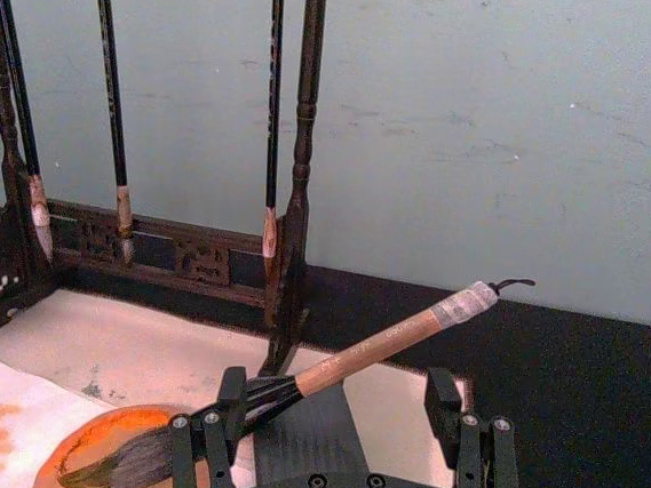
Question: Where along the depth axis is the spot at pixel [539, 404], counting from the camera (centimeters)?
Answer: 35.3 centimeters from the camera.

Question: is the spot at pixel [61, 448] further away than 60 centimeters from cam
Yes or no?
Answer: No.

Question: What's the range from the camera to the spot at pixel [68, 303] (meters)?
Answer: I'd estimate 0.423 meters.

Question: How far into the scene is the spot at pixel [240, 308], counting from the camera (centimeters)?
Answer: Its depth is about 43.6 centimeters.

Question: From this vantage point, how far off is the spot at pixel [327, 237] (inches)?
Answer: Around 20.6 inches.

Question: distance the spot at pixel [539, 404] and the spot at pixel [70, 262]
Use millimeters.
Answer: roughly 406 millimeters

